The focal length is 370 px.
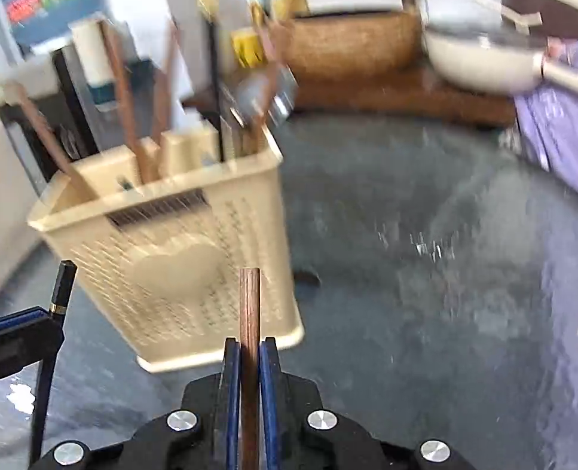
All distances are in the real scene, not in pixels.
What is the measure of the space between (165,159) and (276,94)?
88 mm

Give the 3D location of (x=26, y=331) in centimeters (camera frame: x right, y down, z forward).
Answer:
(-10.6, 3.9, 11.8)

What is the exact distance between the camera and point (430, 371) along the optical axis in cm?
23.9

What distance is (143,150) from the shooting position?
221 millimetres

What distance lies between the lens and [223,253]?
8.13 inches

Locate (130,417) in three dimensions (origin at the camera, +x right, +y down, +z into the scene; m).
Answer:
(-0.117, 0.138, 0.235)

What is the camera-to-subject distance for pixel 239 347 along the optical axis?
0.121 m

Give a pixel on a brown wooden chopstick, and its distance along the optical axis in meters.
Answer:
[250,310], 0.126 meters

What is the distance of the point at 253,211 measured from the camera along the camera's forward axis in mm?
193

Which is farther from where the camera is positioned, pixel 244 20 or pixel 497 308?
pixel 244 20

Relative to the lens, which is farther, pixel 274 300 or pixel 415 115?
pixel 415 115

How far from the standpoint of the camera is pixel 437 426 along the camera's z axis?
0.676 ft

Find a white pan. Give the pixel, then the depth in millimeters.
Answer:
(480,52), 558 millimeters

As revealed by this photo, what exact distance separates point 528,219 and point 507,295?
123 millimetres

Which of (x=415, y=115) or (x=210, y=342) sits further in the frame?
(x=415, y=115)

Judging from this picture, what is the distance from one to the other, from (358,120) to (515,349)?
0.459 m

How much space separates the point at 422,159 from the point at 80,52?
77.5 cm

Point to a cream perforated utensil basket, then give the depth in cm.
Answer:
(182, 250), 19.8 cm

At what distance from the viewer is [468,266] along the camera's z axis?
0.311 meters

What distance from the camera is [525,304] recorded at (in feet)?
0.874
